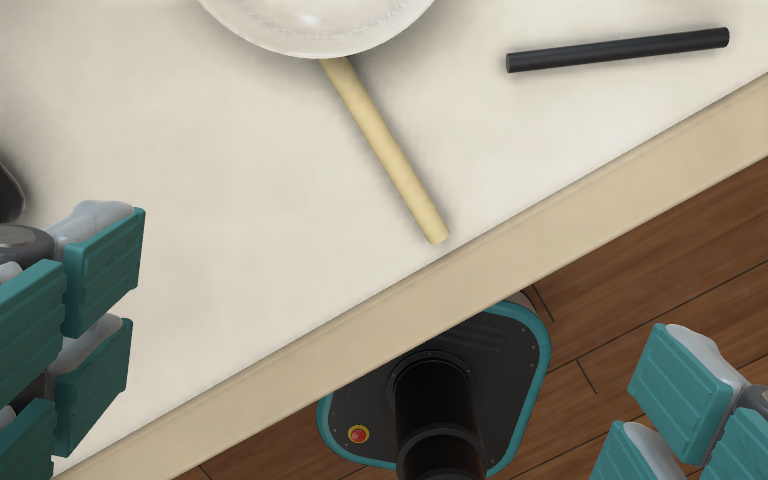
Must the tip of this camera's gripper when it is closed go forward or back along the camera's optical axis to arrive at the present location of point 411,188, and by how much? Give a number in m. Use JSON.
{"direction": "forward", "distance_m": 0.235}

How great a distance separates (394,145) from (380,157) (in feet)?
0.038

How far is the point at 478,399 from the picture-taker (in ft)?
4.295

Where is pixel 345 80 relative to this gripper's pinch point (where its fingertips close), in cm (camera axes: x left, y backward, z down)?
(2.3, -21.4, -12.3)

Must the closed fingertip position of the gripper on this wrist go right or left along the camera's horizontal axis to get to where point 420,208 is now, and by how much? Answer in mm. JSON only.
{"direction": "right", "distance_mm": 23}

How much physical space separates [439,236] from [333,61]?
0.128m

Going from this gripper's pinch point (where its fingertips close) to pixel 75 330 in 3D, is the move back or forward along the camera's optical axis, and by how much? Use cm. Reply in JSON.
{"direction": "back", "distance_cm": 3.3}

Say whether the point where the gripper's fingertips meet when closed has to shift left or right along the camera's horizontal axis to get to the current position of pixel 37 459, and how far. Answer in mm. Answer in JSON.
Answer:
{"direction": "left", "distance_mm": 62}

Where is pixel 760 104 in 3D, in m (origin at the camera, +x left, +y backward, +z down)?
(-0.235, -0.375, -0.085)

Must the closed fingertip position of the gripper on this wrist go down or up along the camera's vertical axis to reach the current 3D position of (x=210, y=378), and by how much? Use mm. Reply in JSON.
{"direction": "down", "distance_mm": 74}

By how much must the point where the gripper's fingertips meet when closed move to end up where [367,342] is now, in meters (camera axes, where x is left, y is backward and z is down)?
(0.012, -0.283, 0.045)

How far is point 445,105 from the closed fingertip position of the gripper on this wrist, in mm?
263

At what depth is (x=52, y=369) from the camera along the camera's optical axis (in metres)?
0.118

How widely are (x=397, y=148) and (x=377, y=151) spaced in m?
0.013

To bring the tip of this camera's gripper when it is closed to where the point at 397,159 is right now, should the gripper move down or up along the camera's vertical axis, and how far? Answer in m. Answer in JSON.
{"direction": "up", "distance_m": 0.078}

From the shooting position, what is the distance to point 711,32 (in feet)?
1.169

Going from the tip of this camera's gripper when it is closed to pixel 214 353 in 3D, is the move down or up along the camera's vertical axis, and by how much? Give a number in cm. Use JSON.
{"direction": "down", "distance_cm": 5.5}

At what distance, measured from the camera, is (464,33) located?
36.6cm

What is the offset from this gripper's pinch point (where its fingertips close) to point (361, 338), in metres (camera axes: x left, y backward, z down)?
(0.016, -0.282, 0.042)

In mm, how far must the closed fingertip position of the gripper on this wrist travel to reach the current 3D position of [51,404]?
71
